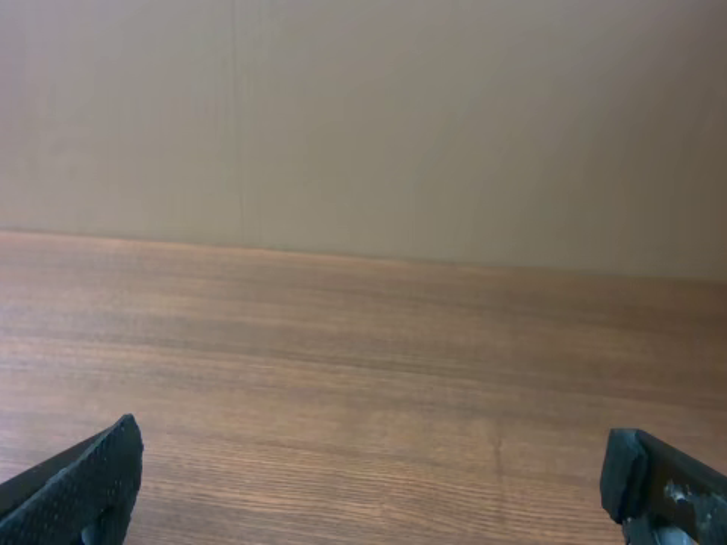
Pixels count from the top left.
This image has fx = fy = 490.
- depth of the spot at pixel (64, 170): 63.2 centimeters
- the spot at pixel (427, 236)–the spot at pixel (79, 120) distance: 44.8 centimeters
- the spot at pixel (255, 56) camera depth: 54.8 centimeters
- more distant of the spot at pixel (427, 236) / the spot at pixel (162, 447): The spot at pixel (427, 236)
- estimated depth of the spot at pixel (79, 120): 60.1 centimeters
